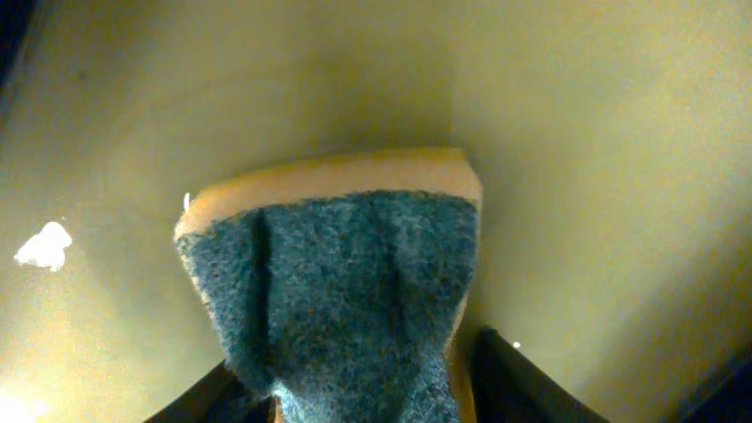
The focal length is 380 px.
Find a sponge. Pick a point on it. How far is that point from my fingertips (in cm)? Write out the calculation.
Where the fingertips would meet: at (373, 347), depth ≈ 9.5 cm
Sponge: at (351, 270), depth ≈ 6.7 cm
Forward = object depth − fingertip depth = 6.7 − 9.5 = -2.8 cm
Right of the fingertips ≈ -0.3 cm
Down from the fingertips ≈ -2.3 cm
Total distance = √(forward² + right² + down²) = √((-2.8)² + (-0.3)² + (-2.3)²) = 3.6 cm
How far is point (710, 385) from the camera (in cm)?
9.4
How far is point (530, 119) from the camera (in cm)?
7.8
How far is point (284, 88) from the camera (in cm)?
7.7
